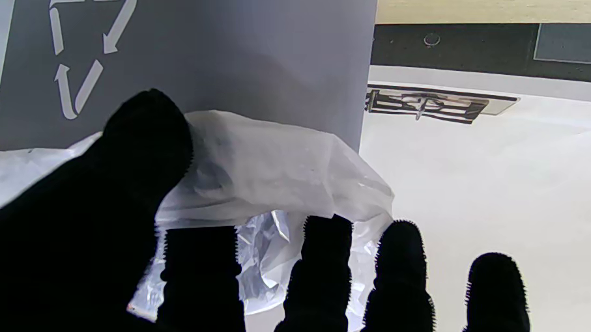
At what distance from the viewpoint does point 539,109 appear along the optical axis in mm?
509

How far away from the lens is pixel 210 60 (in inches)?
5.38

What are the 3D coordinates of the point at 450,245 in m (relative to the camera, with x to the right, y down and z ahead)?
(0.218, 0.113, 0.526)

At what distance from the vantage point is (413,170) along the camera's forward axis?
1.827 ft

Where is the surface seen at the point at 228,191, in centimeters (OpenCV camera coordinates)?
(-2.0, 0.7, 10.2)

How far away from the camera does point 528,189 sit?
505mm

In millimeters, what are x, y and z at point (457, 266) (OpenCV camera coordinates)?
(224, 141, 519)

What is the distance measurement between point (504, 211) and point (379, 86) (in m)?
0.245

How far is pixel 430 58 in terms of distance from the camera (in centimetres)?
55.0

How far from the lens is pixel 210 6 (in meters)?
0.137

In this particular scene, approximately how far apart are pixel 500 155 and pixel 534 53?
14.3cm

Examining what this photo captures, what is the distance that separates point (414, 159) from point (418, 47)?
0.172m

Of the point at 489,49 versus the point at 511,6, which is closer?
the point at 511,6

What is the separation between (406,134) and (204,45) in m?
0.477

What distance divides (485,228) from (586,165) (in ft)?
0.471

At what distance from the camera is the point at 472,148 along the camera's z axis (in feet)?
1.752

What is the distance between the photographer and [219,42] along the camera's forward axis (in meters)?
0.137

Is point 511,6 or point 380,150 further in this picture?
point 380,150

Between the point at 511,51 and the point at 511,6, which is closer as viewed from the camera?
the point at 511,6

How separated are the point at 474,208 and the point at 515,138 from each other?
0.366 ft

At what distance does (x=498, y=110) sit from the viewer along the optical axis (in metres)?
0.525
